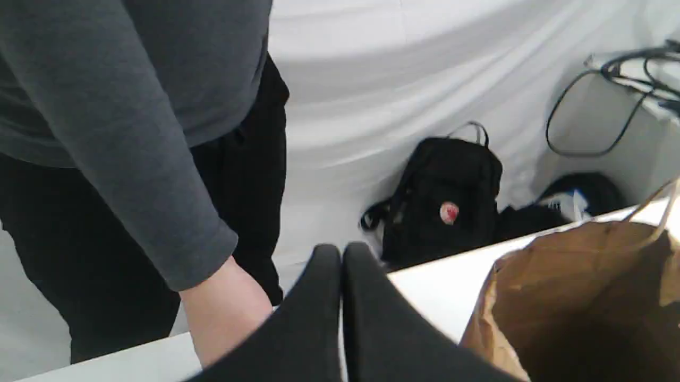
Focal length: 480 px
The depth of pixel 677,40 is 1.567 metres.
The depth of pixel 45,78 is 0.298 metres.
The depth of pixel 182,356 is 0.582 metres.
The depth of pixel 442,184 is 1.489 metres.
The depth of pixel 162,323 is 0.679 metres.
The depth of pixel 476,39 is 1.244 metres.
